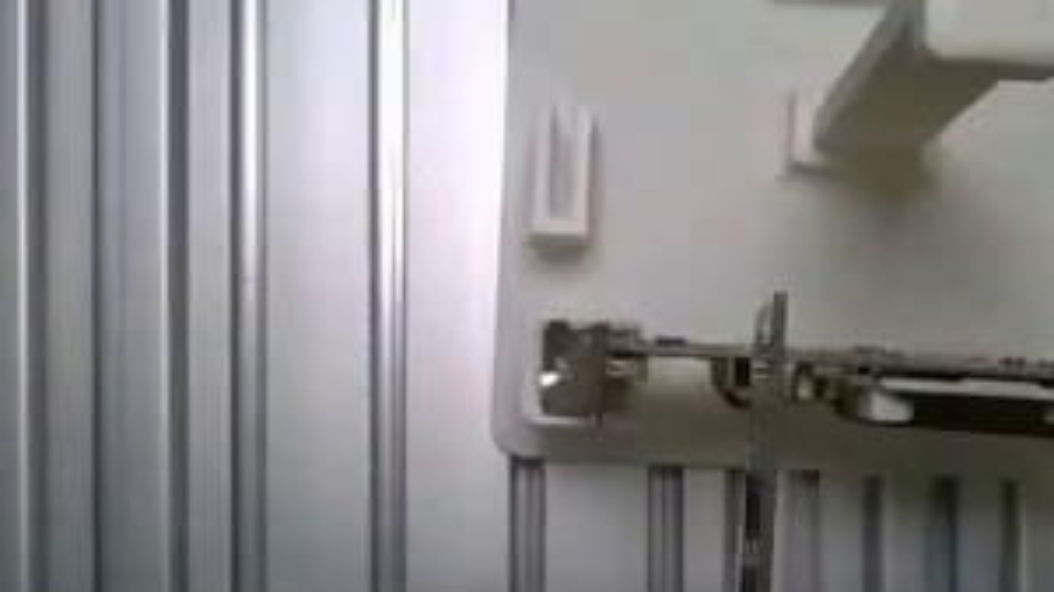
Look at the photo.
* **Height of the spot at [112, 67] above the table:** 0 cm.
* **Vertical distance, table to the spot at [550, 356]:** 5 cm.
